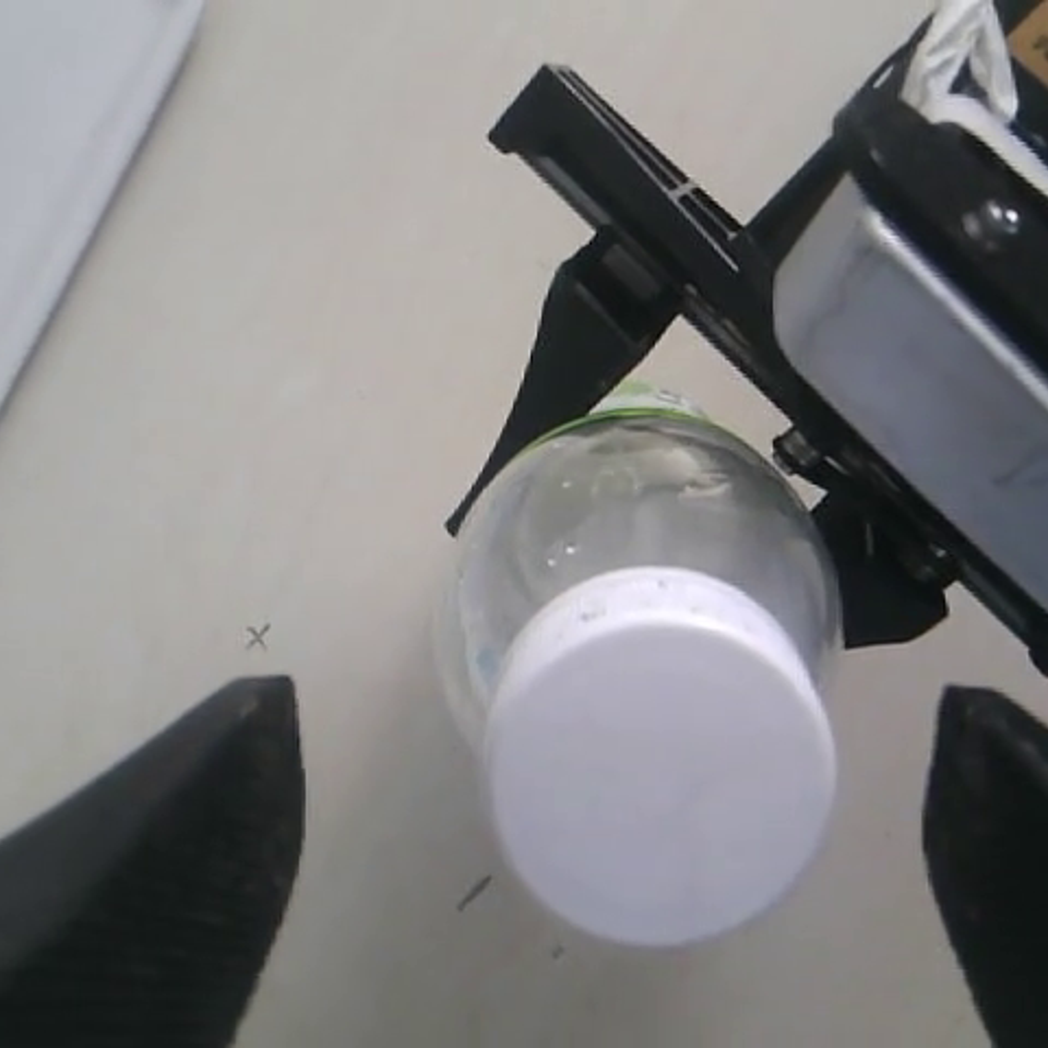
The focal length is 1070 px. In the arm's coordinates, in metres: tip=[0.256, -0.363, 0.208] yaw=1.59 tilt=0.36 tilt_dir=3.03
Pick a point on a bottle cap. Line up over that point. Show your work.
Bottle cap: pixel (662, 754)
Spot straight below the gripper: (630, 762)
Error right in the image ~ 0.002 m
Error up in the image ~ 0.005 m
Image right, in the arm's axes = (cos(yaw), sin(yaw)) = (cos(1.59), sin(1.59)) = (-0.019, 1.000)
Image up, in the arm's axes = (-sin(yaw), cos(yaw)) = (-1.000, -0.019)
Move = error right * image right + error up * image up = 0.002 * (-0.019, 1.000) + 0.005 * (-1.000, -0.019) = (-0.005, 0.002) m
Target = tip + move = (0.256, -0.363) + (-0.005, 0.002) = (0.251, -0.361) m
Length of the move = sqrt((-0.005)**2 + 0.002**2) = 0.005 m
Lined up already (within 0.02 m)? 0.005 < 0.02, so yes
